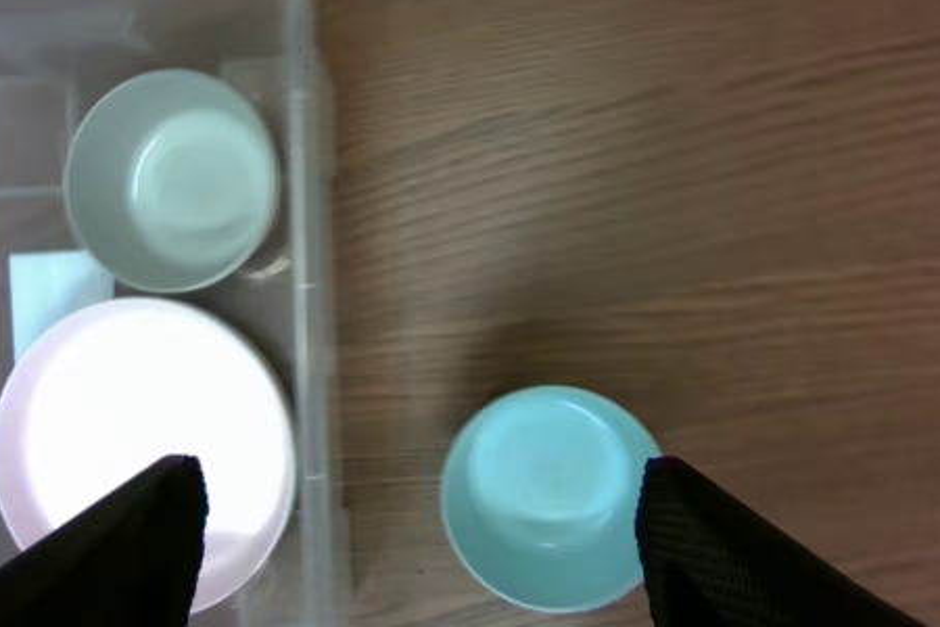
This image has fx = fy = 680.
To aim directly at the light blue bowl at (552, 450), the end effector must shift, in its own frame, down.
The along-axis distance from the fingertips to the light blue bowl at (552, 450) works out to 241 mm.
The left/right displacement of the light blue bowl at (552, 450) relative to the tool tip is 82 mm right.
